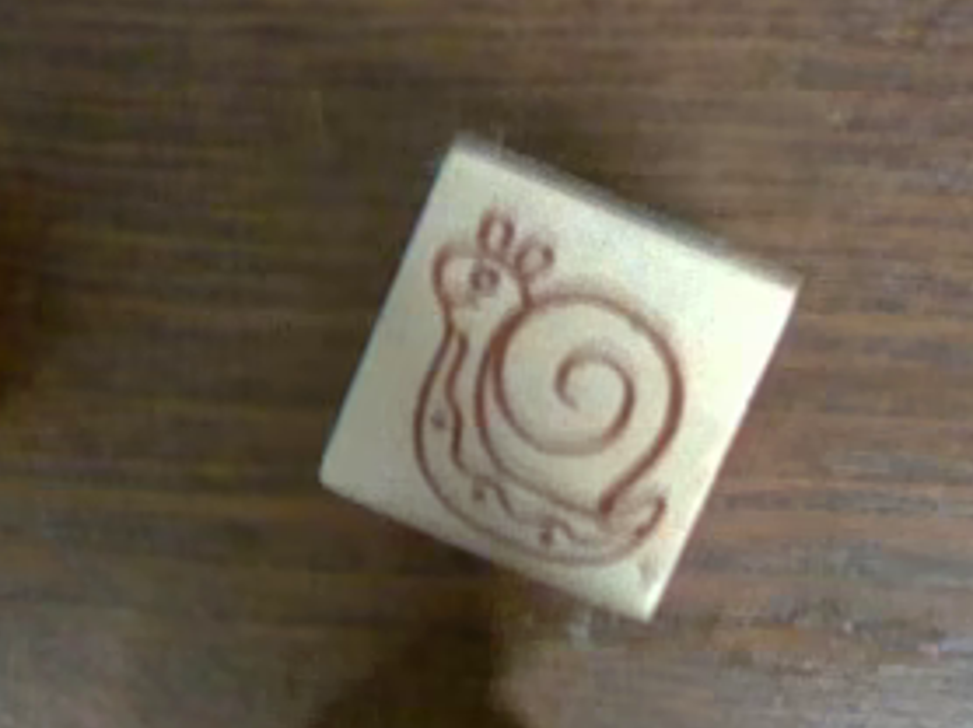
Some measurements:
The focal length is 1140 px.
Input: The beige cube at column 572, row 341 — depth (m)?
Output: Maybe 0.092 meters.
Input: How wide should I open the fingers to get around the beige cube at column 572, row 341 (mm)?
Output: 30 millimeters, roughly.
